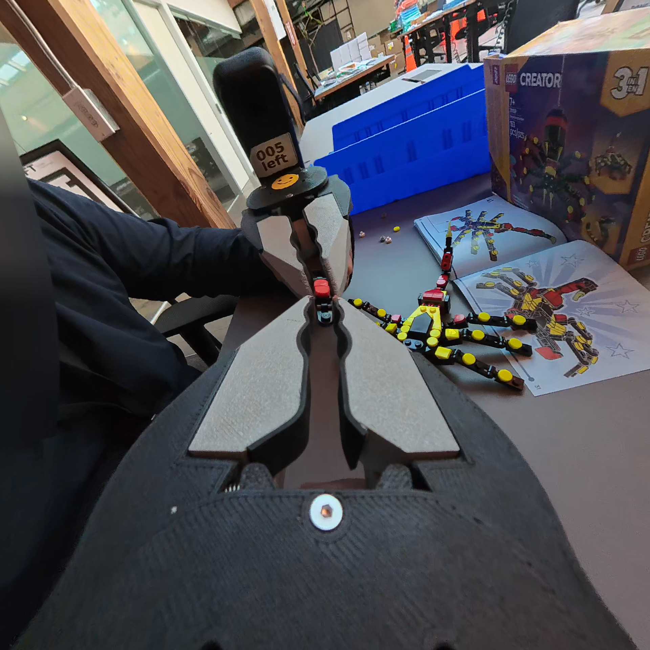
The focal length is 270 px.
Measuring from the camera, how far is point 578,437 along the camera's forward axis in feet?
0.505

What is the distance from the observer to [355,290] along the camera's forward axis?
32.4 cm

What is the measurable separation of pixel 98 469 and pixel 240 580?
0.343m

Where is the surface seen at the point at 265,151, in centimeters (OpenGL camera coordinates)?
(-5.0, 14.5, -22.8)

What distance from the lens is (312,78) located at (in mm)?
4921

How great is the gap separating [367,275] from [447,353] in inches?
6.49

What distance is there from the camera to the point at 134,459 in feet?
0.202

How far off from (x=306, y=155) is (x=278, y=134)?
869 millimetres

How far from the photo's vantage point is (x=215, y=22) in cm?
471.0

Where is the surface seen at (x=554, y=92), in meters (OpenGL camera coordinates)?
(0.168, 0.170, -0.200)

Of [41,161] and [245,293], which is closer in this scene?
[245,293]

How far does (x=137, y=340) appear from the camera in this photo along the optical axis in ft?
1.122

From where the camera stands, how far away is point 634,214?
17.9 centimetres

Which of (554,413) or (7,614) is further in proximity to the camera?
(7,614)

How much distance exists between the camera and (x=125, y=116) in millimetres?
833

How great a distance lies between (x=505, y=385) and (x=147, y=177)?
1.207m

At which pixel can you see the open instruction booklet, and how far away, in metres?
(577, 316), 0.199 metres

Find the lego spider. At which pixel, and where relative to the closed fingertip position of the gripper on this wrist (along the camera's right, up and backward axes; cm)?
(427, 325), offset (8.3, -1.4, -6.6)

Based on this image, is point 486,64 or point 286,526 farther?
point 486,64
